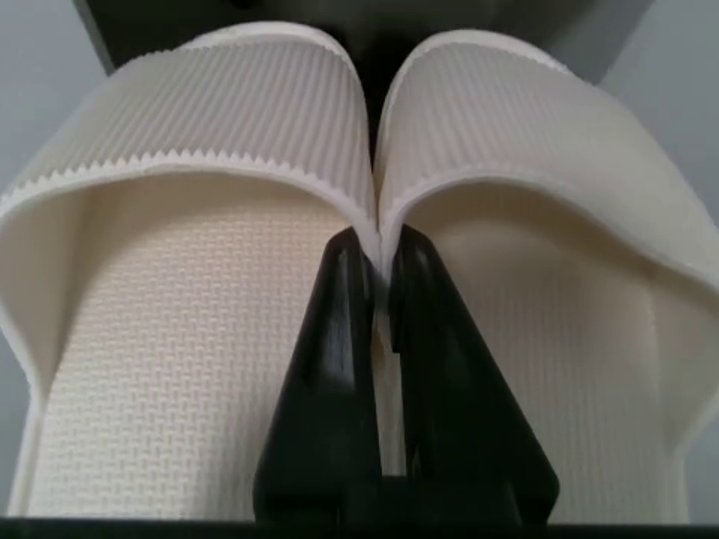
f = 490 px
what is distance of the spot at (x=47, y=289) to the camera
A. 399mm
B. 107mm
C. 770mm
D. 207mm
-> D
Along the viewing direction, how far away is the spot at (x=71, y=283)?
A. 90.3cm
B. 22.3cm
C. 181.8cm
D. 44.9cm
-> B
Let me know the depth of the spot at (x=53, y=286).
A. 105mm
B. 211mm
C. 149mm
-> B
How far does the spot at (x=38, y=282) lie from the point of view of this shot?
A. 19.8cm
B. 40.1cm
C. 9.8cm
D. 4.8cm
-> A
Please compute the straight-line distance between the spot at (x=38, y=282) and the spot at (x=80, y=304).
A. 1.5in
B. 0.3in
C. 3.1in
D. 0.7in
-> D
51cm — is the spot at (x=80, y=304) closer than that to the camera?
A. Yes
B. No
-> A
